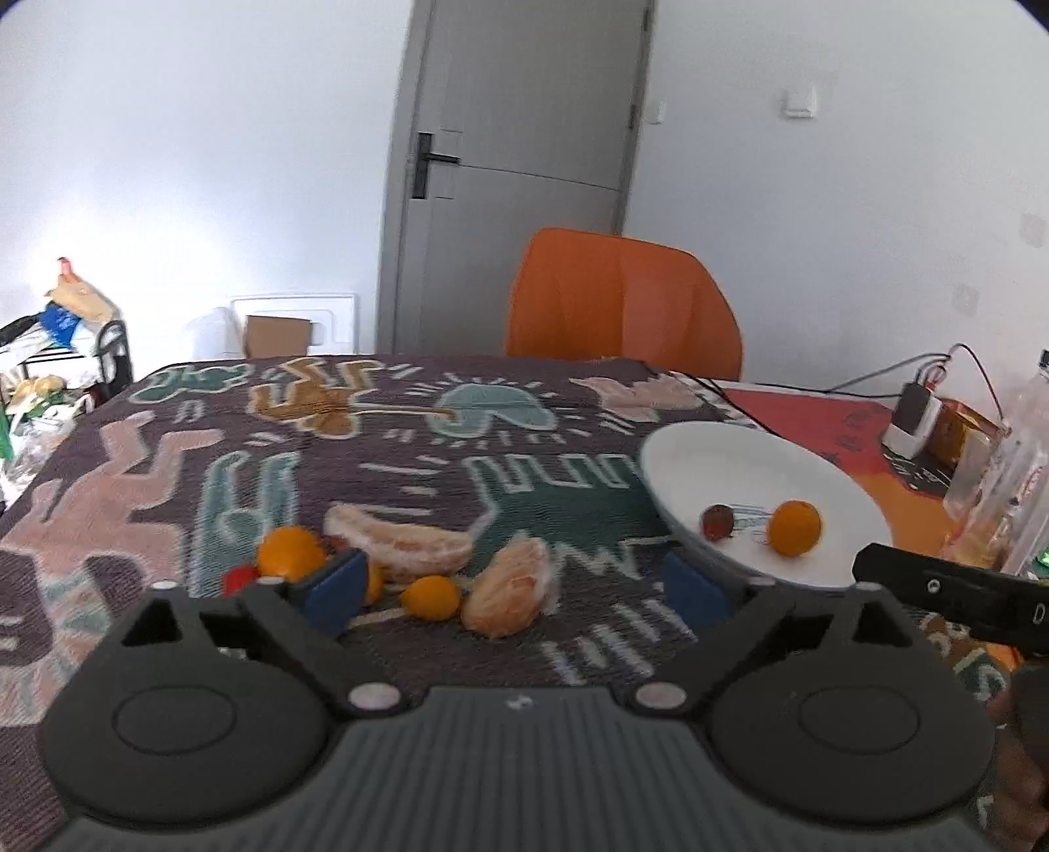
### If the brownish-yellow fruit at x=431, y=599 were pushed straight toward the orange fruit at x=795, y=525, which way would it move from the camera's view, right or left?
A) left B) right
B

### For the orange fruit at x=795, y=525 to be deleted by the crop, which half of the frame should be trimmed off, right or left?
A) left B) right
B

